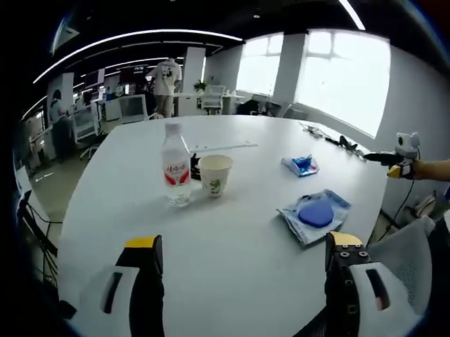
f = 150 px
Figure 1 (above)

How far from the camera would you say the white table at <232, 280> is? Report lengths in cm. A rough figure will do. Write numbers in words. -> Eighteen centimetres
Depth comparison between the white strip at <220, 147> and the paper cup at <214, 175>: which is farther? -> The white strip
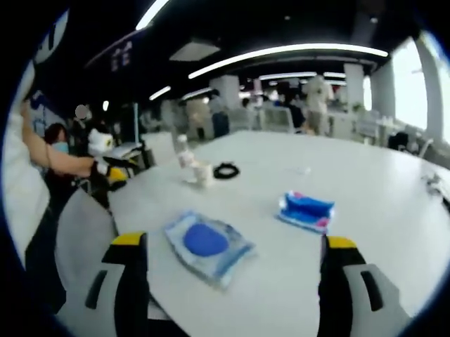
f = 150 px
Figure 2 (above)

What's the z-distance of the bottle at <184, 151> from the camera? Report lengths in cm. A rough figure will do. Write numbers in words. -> Fifty-one centimetres
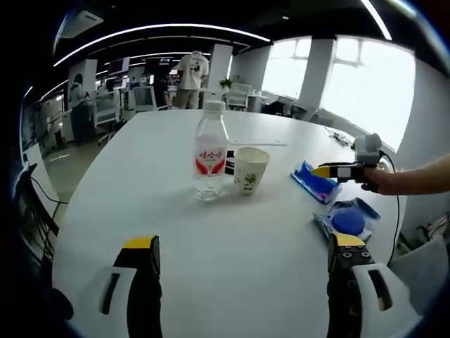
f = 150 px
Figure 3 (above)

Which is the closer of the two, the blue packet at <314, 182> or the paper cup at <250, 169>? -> The paper cup
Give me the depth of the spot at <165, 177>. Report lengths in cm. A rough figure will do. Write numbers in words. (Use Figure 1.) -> Twenty-five centimetres
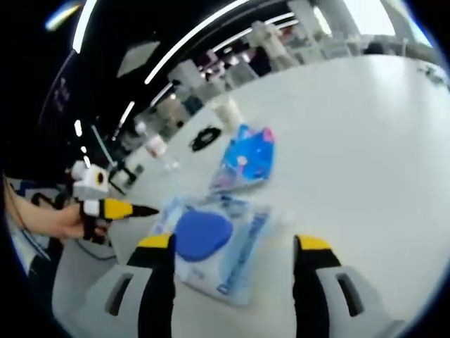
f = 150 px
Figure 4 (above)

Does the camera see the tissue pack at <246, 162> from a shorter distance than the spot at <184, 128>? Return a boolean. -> True
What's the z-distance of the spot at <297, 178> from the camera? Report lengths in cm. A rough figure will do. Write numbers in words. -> Eighteen centimetres
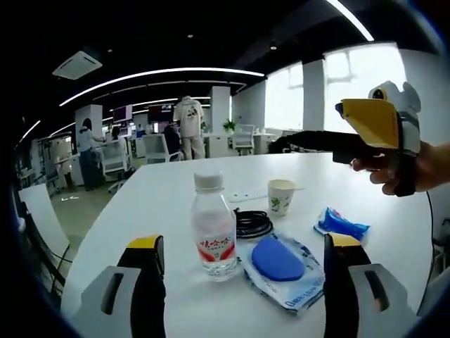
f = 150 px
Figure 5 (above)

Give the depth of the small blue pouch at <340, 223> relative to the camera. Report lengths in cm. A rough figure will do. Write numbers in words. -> Twenty-eight centimetres
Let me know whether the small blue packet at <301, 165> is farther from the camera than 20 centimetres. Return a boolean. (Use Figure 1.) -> True
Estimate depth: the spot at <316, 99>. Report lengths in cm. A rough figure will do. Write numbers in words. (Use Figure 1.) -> Two hundred twenty-one centimetres
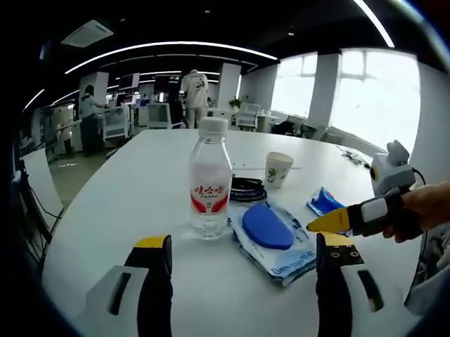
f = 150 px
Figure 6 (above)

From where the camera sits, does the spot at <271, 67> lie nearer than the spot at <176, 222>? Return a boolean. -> False
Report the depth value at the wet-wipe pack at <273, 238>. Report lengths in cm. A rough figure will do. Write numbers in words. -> Twenty-two centimetres
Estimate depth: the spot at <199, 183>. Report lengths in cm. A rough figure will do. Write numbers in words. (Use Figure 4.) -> Thirty centimetres
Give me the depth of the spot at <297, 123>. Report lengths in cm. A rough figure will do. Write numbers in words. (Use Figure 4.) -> Twenty-seven centimetres
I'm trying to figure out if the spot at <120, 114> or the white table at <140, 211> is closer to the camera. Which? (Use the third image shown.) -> The white table at <140, 211>
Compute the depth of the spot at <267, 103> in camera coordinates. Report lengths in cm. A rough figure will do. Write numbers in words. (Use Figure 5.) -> Four hundred seventeen centimetres
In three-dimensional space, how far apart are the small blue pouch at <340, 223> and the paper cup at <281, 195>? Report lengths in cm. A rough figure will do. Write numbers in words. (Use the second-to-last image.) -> Seventeen centimetres
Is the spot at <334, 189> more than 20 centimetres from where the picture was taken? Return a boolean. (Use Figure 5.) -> True
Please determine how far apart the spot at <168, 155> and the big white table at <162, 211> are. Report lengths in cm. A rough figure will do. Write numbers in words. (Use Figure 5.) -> One hundred ninety-two centimetres
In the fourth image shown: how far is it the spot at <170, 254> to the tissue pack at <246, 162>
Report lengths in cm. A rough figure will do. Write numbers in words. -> Nineteen centimetres
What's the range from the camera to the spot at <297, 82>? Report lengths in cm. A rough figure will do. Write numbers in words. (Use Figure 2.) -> Two hundred seventy-two centimetres
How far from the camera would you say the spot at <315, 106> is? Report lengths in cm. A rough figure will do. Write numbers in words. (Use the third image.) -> Two hundred forty-six centimetres
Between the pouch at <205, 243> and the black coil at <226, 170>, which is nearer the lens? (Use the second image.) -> The pouch
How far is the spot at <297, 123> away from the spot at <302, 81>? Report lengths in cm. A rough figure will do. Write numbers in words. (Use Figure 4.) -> Thirty-three centimetres
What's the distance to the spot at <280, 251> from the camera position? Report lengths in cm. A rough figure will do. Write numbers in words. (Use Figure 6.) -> Twenty-one centimetres
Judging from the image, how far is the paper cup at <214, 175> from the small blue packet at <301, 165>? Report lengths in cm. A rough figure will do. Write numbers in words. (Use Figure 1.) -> Thirty-five centimetres
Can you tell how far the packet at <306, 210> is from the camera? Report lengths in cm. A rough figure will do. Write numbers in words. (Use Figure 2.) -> Thirty-one centimetres
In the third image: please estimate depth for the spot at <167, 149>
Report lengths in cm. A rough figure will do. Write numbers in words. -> Forty-one centimetres
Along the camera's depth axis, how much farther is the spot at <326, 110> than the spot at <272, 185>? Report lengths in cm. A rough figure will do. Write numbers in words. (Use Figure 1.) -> One hundred sixty-eight centimetres
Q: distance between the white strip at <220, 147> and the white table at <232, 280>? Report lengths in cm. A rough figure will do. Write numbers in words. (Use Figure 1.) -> Forty-seven centimetres
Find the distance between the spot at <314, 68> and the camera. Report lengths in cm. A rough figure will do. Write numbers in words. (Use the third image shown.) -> Two hundred nineteen centimetres
